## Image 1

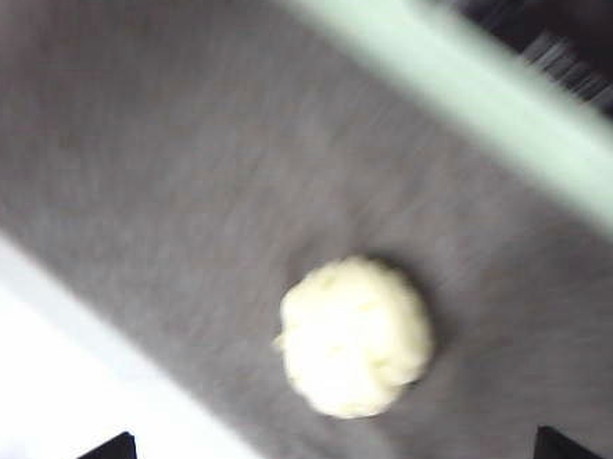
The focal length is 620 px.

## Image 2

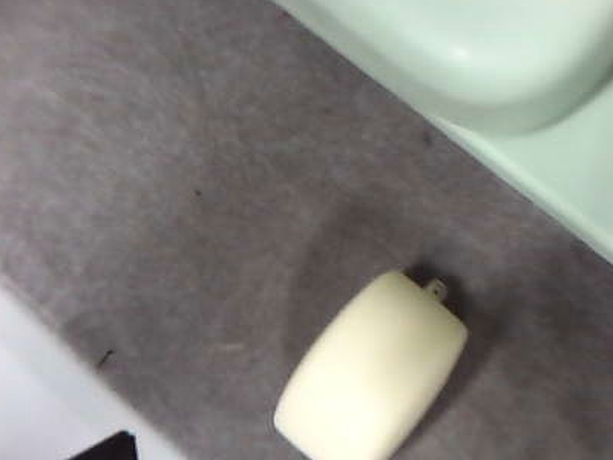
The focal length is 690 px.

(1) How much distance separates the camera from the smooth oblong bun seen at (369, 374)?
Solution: 19.2 cm
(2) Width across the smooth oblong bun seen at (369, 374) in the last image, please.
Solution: 3.7 cm
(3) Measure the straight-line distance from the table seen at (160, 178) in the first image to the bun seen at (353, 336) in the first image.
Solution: 11.0 cm
